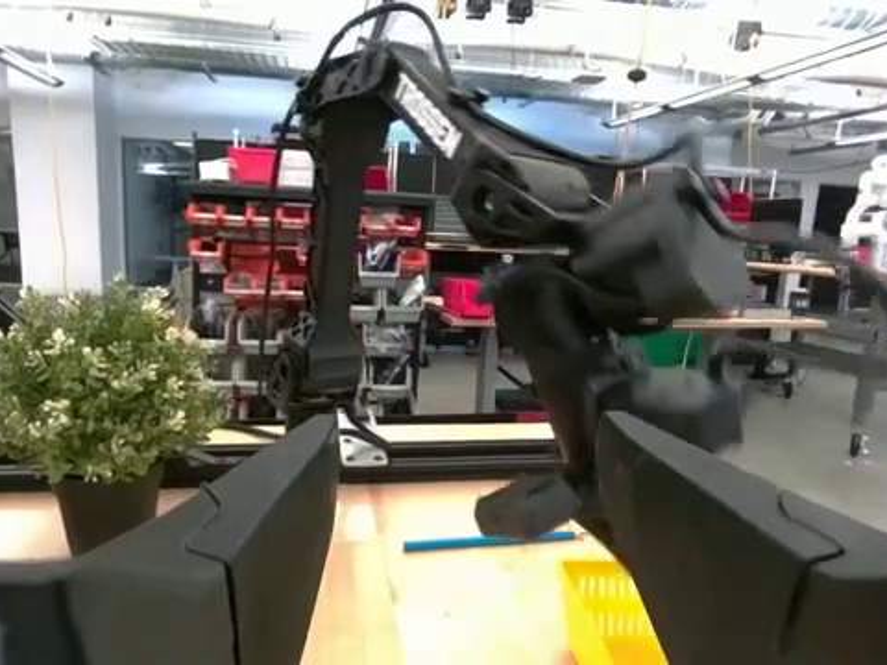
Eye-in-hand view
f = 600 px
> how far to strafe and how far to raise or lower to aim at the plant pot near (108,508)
24.4 centimeters to the left and 23.2 centimeters down
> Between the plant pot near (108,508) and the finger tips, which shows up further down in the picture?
the plant pot near (108,508)
